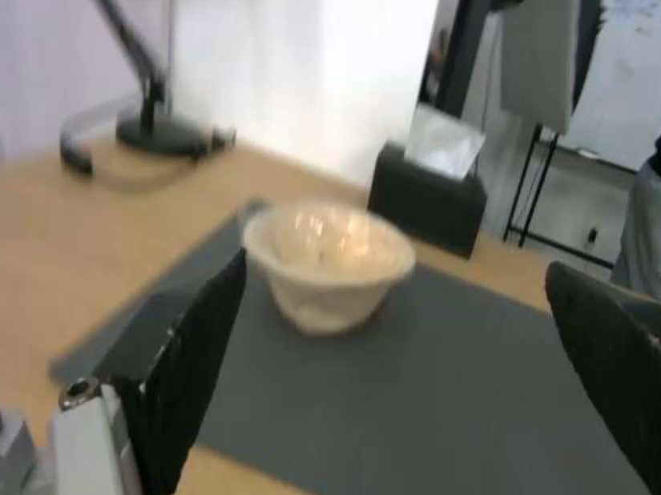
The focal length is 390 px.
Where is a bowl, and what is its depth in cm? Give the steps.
Position in the image: (328, 262)
Edges: (274, 305), (365, 210)
Span in the image = sqrt((365 - 274)^2 + (305 - 210)^2) = 132 px
Physical span: about 16.8 cm
Depth = focal length * physical span / span in the image = 390 * 16.8 / 132 = 49.6 cm
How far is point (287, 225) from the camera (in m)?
0.46
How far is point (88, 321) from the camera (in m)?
0.36
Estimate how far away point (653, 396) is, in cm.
8.4
